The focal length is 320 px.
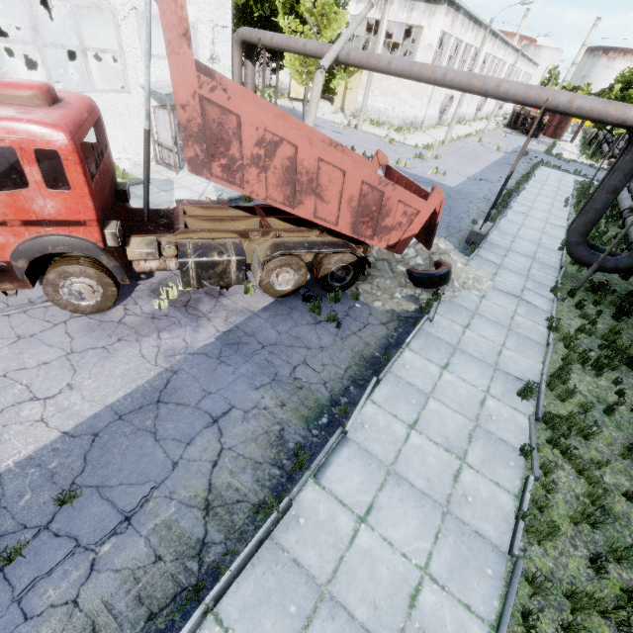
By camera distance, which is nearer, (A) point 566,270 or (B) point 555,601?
(B) point 555,601

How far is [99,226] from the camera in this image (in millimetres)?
5844

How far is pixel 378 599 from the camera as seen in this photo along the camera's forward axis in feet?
13.4

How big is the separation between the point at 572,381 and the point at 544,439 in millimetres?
2423

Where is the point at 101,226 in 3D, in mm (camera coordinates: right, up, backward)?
(-4057, 1688, -5969)

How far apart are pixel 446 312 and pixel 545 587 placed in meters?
6.30

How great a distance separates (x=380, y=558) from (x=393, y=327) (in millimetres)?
5082

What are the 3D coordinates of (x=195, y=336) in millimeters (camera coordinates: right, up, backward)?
(-2681, -449, -7004)

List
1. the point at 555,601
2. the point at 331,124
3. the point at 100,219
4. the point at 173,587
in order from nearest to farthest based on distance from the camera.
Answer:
the point at 173,587
the point at 555,601
the point at 100,219
the point at 331,124

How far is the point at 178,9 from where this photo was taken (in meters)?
4.26

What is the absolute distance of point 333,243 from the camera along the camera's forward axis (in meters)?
8.16

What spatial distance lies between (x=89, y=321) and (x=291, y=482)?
548 centimetres

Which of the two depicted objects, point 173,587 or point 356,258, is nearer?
point 173,587

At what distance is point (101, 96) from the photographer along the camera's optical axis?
11.7 meters

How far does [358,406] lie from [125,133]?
47.1ft

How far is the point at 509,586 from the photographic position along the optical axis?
4367 millimetres

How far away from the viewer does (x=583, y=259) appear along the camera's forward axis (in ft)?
37.1

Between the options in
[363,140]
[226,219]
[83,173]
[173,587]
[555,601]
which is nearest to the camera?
[173,587]

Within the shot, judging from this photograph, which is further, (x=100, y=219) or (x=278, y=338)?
(x=278, y=338)

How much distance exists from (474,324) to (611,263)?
637 centimetres

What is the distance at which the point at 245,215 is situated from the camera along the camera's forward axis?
869cm

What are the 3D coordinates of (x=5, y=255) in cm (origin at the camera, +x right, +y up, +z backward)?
(-550, 108, -559)

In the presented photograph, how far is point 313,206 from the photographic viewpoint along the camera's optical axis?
22.2 ft
